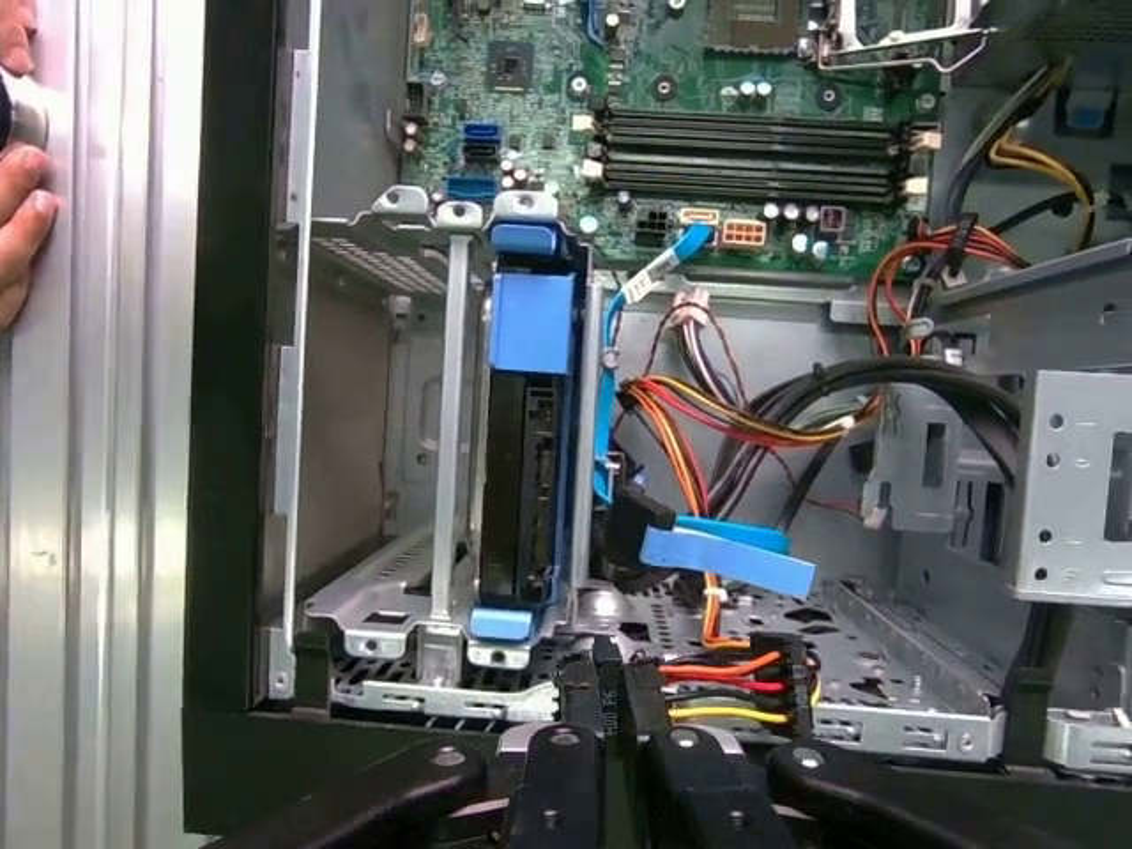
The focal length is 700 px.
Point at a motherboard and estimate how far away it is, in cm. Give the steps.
Pixel: (665, 115)
Opposite edges: (402, 122), (931, 142)
Size in the image = sqrt((931 - 402)^2 + (142 - 122)^2) = 529 px
True size: about 23.4 cm
Distance = focal length * true size / size in the image = 700 * 23.4 / 529 = 31.0 cm
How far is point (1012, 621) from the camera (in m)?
0.24
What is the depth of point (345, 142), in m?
0.26
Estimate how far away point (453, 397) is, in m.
0.20
